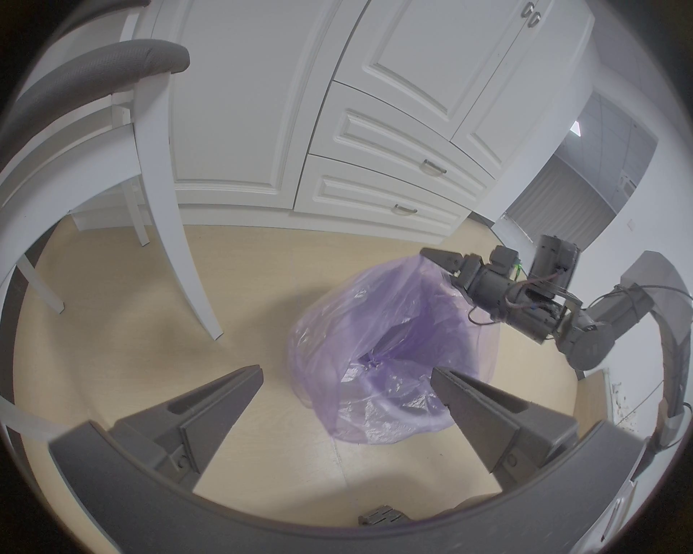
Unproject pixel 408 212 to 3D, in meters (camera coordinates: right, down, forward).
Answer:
(0.239, -0.251, 0.685)

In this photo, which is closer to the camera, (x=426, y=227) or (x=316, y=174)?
(x=316, y=174)

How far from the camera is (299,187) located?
0.488 m

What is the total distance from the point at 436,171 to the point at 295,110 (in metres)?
0.476

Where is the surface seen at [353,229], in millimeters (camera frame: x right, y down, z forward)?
(26, -183, 701)

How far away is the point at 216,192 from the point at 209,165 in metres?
0.079

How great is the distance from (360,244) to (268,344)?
0.478m

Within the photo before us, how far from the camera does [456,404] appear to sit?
6.7 centimetres

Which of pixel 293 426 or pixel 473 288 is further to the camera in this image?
pixel 293 426

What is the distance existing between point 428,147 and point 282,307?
0.617 m

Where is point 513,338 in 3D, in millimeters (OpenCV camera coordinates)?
(897, 325, 764)

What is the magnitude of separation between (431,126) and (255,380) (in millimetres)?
648

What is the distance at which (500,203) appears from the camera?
1.654 meters

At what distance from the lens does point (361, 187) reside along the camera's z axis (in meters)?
0.542

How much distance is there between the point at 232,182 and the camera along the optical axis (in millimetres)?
409

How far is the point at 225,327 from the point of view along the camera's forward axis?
358 millimetres

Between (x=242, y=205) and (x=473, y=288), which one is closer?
(x=473, y=288)

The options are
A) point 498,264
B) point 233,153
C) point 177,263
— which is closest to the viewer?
point 177,263

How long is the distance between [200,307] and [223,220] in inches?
14.73

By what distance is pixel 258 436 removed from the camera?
0.259 m

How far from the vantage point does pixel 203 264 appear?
41.8 centimetres

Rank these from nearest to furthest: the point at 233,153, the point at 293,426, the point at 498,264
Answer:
1. the point at 498,264
2. the point at 293,426
3. the point at 233,153

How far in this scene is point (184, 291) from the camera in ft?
0.644
